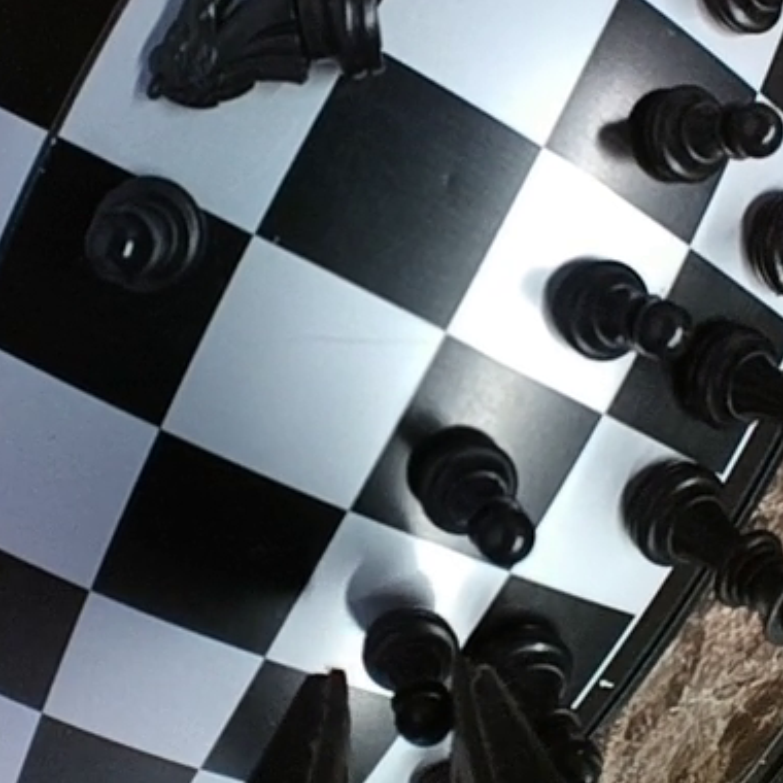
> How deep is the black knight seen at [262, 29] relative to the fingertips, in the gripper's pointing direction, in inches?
Roughly 1.1 in.
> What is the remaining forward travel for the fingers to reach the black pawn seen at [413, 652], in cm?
Something like 1.1 cm.
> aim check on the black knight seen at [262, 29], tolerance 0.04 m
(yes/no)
no
